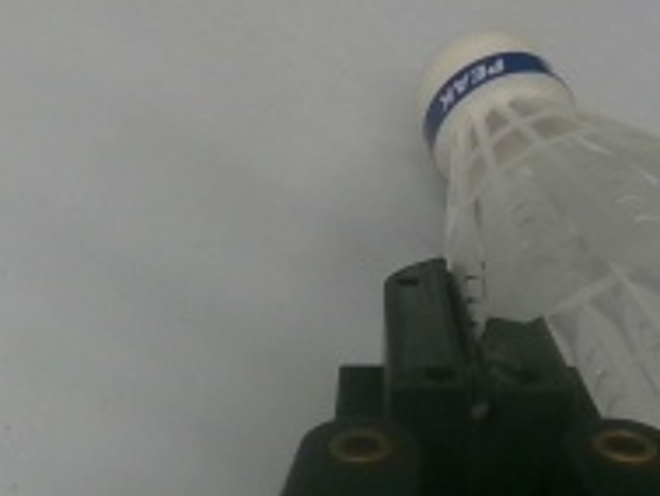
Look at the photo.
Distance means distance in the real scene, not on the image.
The straight-line distance between the point at x=574, y=410 and the point at x=75, y=351 is 9.9 centimeters.
Between the point at x=309, y=117 and the point at x=522, y=372, the one more in the foreground is the point at x=522, y=372.
The distance of the point at x=354, y=330 from the point at x=183, y=448 is about 3.9 centimeters.
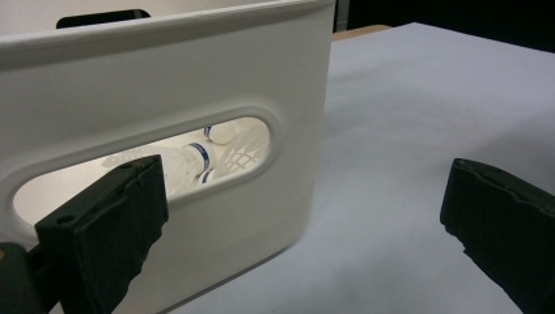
The straight-line distance between the point at x=306, y=41 and the point at x=182, y=276 is 13.3 centimeters.
Between the point at x=323, y=195 and the point at x=310, y=138, the one more in the foreground is the point at x=310, y=138.
The distance of the point at x=428, y=110 from the point at x=323, y=195 is about 19.3 centimeters.
